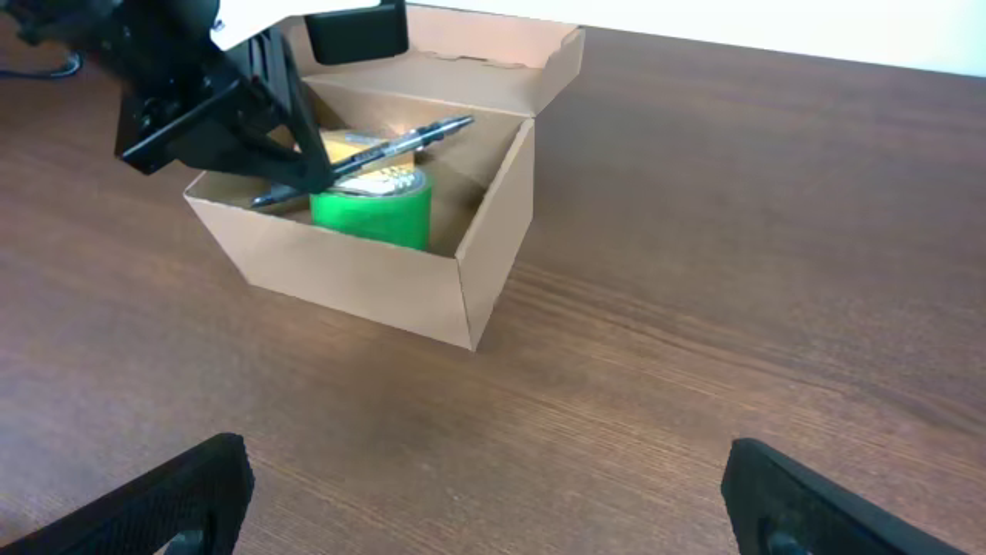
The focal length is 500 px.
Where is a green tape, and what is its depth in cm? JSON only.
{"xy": [389, 218], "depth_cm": 34.5}
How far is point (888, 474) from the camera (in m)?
0.283
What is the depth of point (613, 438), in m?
0.305
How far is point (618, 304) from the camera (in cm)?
36.4
